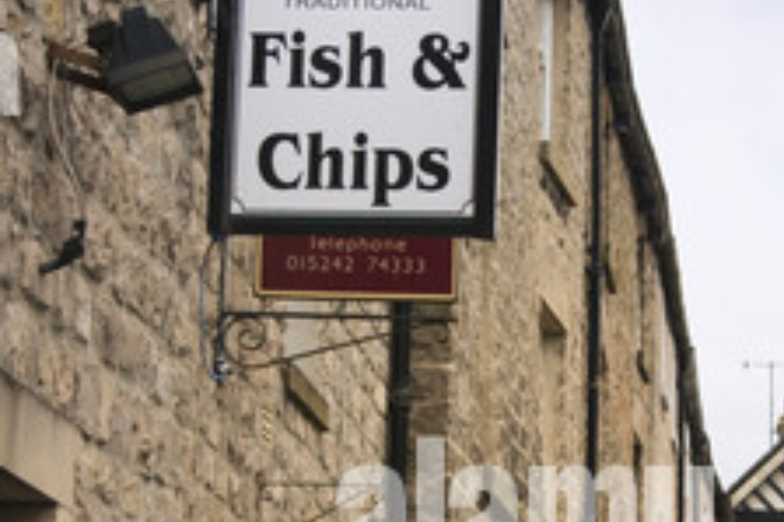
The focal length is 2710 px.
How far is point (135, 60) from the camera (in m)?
7.03
